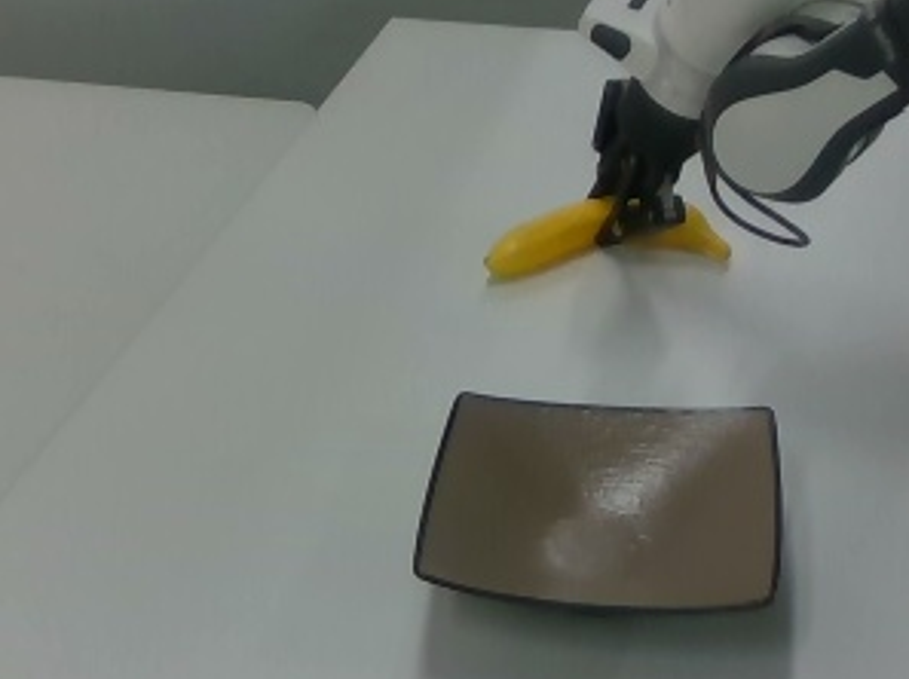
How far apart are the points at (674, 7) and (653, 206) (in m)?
0.167
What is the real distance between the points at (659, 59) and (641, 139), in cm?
7.8
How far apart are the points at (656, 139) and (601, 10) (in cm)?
10.4
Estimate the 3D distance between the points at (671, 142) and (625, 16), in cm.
10.1
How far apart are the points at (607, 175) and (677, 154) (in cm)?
11.3
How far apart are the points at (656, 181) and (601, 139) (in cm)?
9.3
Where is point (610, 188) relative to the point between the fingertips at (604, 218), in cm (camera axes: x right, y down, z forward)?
0.4, -2.3, -0.8
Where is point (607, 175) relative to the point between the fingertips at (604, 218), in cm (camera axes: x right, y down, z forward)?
-0.2, -3.0, -2.6
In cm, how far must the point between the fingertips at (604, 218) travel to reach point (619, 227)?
4.0
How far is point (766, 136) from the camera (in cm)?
118.2
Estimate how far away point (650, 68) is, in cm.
132.3
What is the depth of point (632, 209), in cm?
146.1
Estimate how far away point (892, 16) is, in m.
1.099
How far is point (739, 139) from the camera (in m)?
1.196
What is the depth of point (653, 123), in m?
1.364
